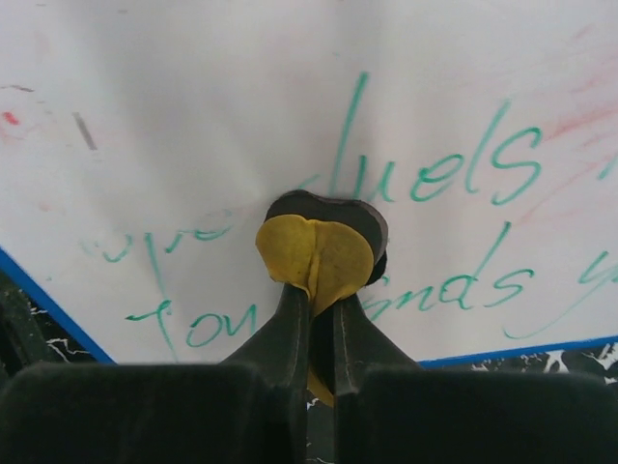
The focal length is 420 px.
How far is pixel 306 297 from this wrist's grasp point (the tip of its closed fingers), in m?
0.031

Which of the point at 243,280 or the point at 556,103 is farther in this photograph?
the point at 243,280

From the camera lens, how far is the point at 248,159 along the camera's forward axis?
12.3 cm

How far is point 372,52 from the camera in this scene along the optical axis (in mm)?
106

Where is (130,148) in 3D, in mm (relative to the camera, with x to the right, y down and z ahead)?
(-51, -24, 123)

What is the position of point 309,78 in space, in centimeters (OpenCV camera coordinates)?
(0.0, -4.0, 10.9)

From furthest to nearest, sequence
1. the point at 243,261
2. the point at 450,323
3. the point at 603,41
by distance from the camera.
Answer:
1. the point at 450,323
2. the point at 243,261
3. the point at 603,41

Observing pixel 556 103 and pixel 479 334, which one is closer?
pixel 556 103

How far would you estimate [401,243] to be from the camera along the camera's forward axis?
0.144 m

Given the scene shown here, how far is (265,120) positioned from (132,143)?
1.55 inches

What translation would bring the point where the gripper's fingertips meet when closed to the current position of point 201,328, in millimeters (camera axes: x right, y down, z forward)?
(-43, 20, 23)

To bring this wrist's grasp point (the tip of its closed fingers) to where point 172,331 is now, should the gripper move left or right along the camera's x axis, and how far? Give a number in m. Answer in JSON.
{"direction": "left", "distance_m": 0.055}

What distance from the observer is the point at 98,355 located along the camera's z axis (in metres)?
0.181

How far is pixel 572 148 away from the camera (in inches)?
4.81

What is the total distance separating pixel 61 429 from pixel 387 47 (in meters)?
0.103

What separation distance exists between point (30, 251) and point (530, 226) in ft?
0.561

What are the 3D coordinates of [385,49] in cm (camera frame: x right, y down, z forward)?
(1.9, -4.6, 10.5)

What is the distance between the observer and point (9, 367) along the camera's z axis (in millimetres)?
227

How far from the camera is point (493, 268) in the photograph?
0.153m

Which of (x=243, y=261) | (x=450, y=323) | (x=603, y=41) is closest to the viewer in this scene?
(x=603, y=41)

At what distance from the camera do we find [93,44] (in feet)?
0.344

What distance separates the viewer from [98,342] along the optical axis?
177 millimetres

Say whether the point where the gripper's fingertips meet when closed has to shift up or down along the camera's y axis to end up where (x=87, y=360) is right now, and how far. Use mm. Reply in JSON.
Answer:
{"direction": "down", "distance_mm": 46}

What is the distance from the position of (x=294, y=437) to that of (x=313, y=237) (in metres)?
0.065

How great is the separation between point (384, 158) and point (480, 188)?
0.110 feet

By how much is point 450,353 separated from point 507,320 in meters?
0.030

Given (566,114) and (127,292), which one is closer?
(566,114)
